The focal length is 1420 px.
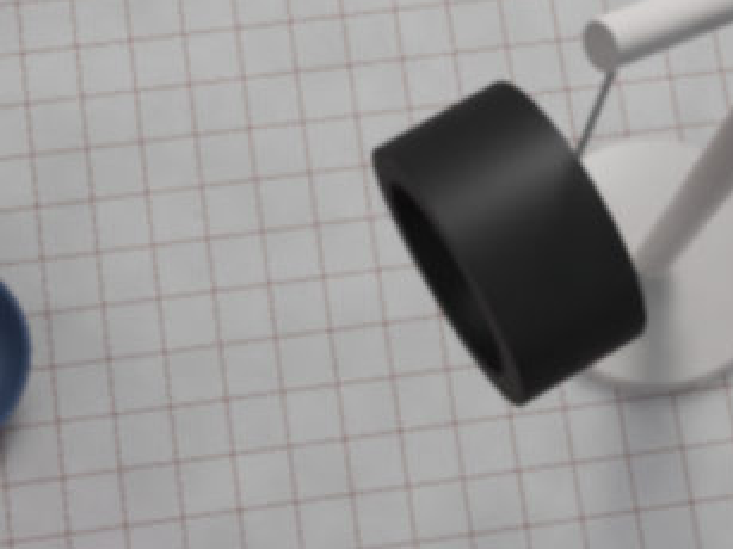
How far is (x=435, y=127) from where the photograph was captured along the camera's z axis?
0.463 metres

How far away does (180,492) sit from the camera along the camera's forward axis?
745 mm

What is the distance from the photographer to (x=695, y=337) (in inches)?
29.34

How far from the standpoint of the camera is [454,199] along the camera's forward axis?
43.8 cm

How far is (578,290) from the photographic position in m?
0.441

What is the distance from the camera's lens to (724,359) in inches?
29.22

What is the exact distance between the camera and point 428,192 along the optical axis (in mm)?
441

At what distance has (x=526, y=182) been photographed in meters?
0.438
